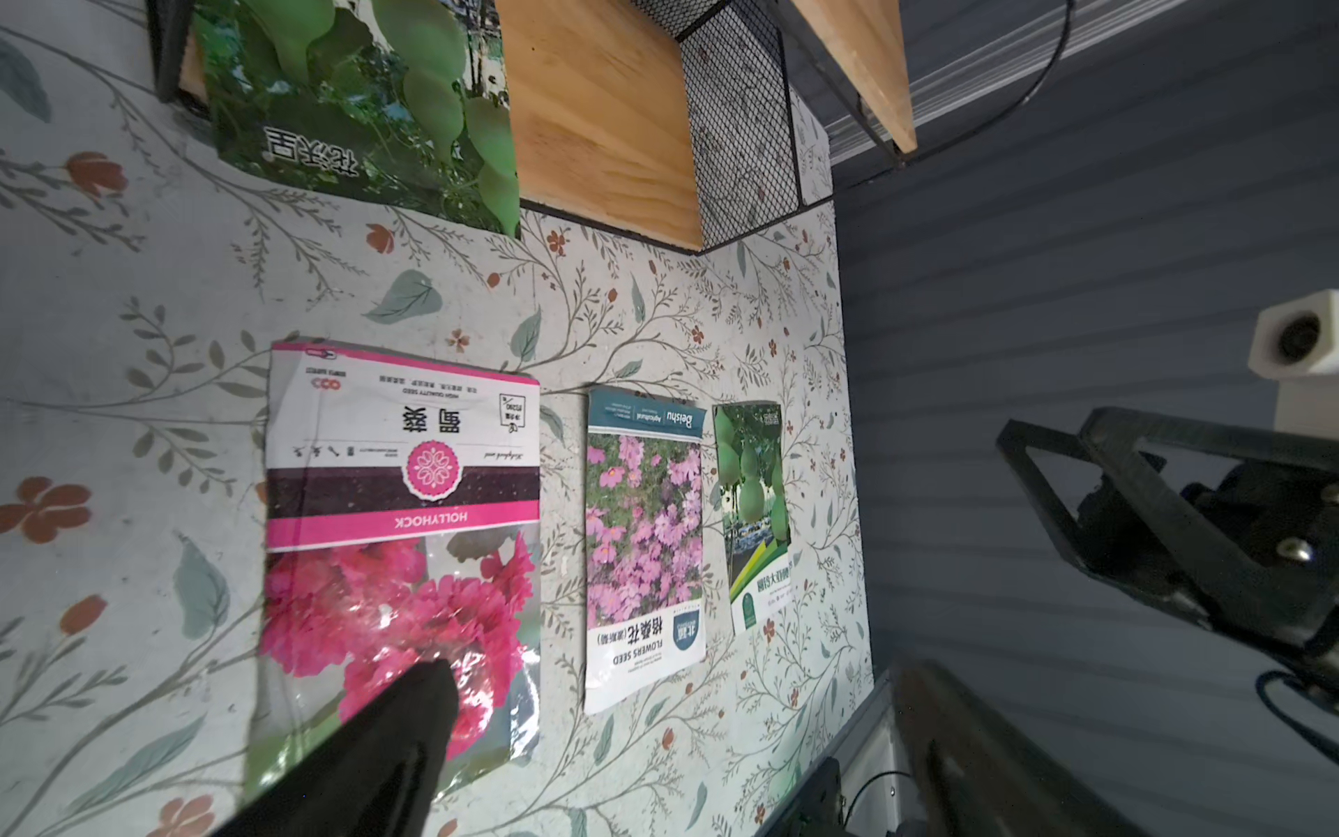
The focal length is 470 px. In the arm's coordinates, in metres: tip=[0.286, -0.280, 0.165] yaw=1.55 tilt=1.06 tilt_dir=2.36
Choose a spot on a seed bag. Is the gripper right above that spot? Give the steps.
Seed bag: at (402, 443)
Going straight down, the gripper lands at: (379, 608)
Error right in the picture ~ 0.000 m
Error up in the picture ~ 0.062 m
Picture right, in the arm's axes = (cos(yaw), sin(yaw)) = (cos(1.55), sin(1.55)) = (0.021, 1.000)
Picture up, in the arm's axes = (-sin(yaw), cos(yaw)) = (-1.000, 0.021)
Move = error right * picture right + error up * picture up = 0.000 * (0.021, 1.000) + 0.062 * (-1.000, 0.021) = (-0.062, 0.001) m
Target = tip + move = (0.286, -0.280) + (-0.062, 0.001) = (0.224, -0.279) m
Length of the move = sqrt((-0.062)**2 + 0.001**2) = 0.062 m
Lined up (within 0.02 m)? 0.062 >= 0.02, so no
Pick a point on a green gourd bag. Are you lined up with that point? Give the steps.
Green gourd bag: at (360, 102)
Going straight down, the gripper lands at: (379, 608)
Error right in the picture ~ -0.038 m
Error up in the picture ~ 0.180 m
Picture right, in the arm's axes = (cos(yaw), sin(yaw)) = (cos(1.55), sin(1.55)) = (0.021, 1.000)
Picture up, in the arm's axes = (-sin(yaw), cos(yaw)) = (-1.000, 0.021)
Move = error right * picture right + error up * picture up = -0.038 * (0.021, 1.000) + 0.180 * (-1.000, 0.021) = (-0.181, -0.034) m
Target = tip + move = (0.286, -0.280) + (-0.181, -0.034) = (0.105, -0.314) m
Length of the move = sqrt((-0.181)**2 + (-0.034)**2) = 0.184 m
Lined up (within 0.02 m)? 0.184 >= 0.02, so no
